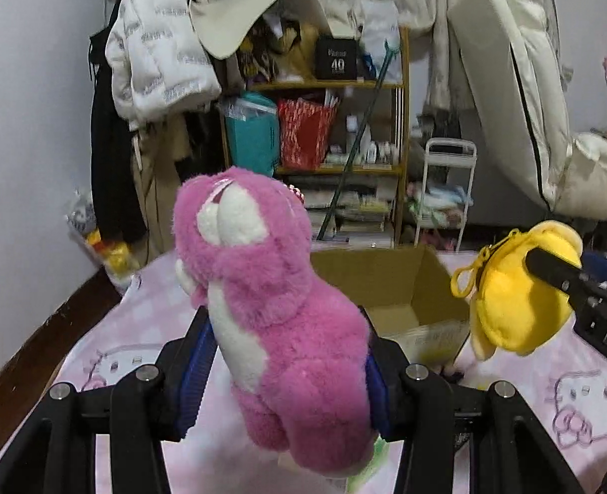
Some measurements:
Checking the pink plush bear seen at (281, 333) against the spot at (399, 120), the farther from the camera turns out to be the spot at (399, 120).
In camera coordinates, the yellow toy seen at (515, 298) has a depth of 16.8cm.
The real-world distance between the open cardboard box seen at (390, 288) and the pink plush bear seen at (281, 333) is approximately 36.6cm.
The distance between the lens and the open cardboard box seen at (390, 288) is 42.3cm.
